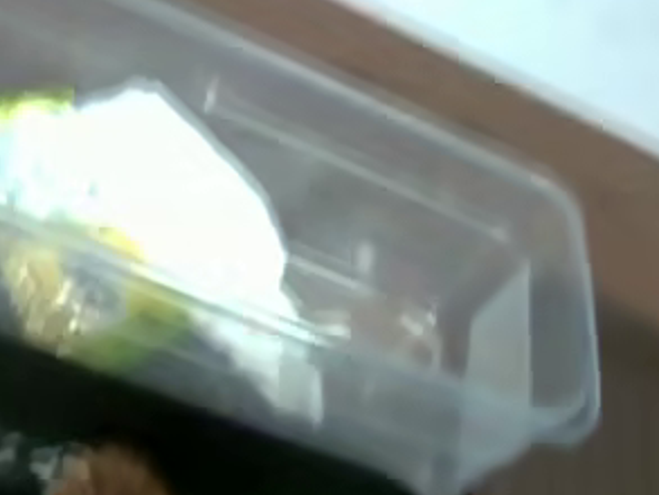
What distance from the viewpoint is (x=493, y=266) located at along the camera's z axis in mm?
339

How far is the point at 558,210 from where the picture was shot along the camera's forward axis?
30.6cm

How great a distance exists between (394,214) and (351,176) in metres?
0.028

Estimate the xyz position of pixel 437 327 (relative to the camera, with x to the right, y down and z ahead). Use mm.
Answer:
(56, 41, 370)

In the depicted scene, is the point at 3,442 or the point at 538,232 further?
the point at 538,232

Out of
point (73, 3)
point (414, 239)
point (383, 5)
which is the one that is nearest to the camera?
point (73, 3)

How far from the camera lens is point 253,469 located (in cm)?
26.1

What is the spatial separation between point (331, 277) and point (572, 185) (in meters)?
0.241

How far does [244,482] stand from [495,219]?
155 mm

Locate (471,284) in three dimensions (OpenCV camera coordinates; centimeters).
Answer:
(6.9, 1.8, 35.2)

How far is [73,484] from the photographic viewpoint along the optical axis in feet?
0.791

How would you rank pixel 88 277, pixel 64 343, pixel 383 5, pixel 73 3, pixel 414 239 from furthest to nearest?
1. pixel 383 5
2. pixel 414 239
3. pixel 73 3
4. pixel 64 343
5. pixel 88 277

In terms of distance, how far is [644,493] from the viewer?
34.7 cm

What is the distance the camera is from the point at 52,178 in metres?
0.306

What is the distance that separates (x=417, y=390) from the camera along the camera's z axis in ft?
0.740

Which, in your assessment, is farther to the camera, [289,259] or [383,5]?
[383,5]

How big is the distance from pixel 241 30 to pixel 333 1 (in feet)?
0.348

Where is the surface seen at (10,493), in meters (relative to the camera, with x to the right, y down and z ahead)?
(-0.038, 0.030, 0.092)

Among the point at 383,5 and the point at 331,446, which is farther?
the point at 383,5

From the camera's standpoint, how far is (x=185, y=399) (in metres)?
0.250

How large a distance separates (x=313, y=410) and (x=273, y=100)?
0.446ft

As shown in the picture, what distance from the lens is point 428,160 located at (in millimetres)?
316

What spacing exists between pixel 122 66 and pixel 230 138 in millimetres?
54
